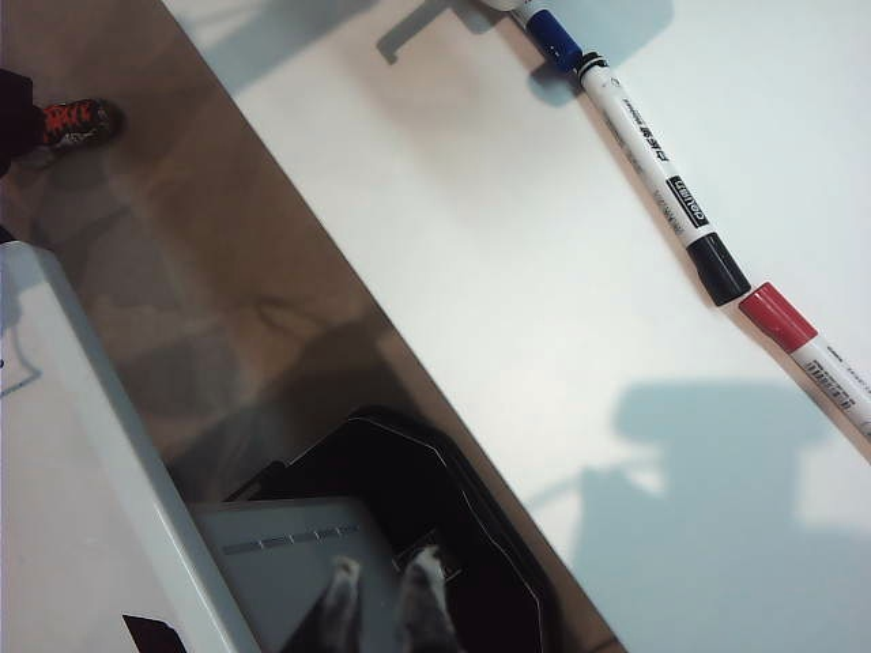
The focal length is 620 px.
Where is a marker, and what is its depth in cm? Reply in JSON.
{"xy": [766, 306], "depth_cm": 27.6}
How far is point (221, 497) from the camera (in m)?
1.273
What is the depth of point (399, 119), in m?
0.360
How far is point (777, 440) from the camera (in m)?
0.279
